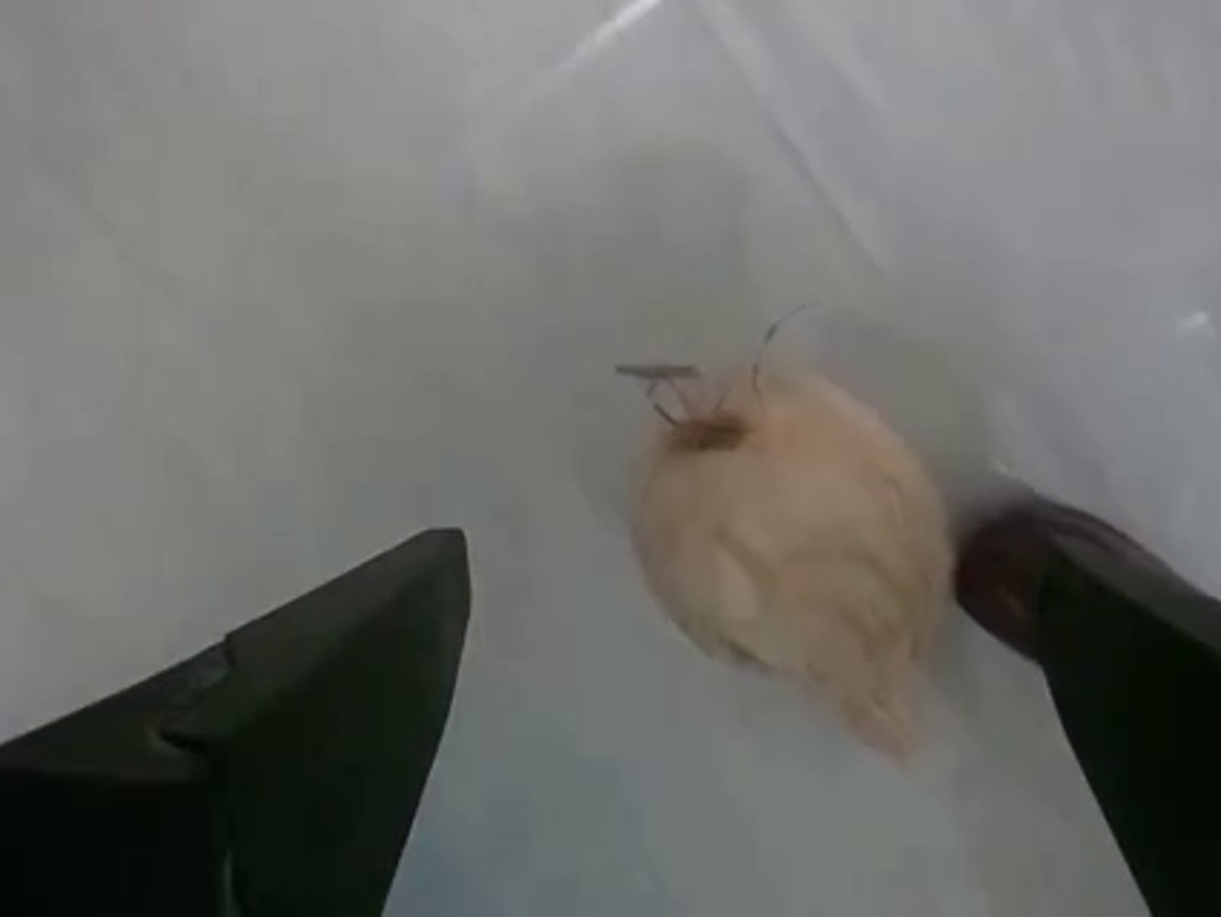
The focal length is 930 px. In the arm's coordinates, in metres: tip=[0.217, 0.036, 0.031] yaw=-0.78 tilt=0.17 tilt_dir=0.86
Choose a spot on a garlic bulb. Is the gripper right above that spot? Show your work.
Garlic bulb: at (789, 540)
Going straight down, the gripper lands at: (759, 558)
Gap right in the picture ≈ 0.004 m
Gap up in the picture ≈ 0.002 m
Picture right, in the arm's axes = (cos(yaw), sin(yaw)) = (cos(-0.78), sin(-0.78)) = (0.711, -0.703)
Picture up, in the arm's axes = (-sin(yaw), cos(yaw)) = (0.703, 0.711)
Move = gap right × picture right + gap up × picture up = 0.004 × (0.711, -0.703) + 0.002 × (0.703, 0.711) = (0.004, -0.001) m
Target = tip + move = (0.217, 0.036) + (0.004, -0.001) = (0.221, 0.035) m
Length of the move = √(0.004² + (-0.001)²) = 0.004 m
Lined up (within 0.02 m)? 0.004 < 0.02, so yes
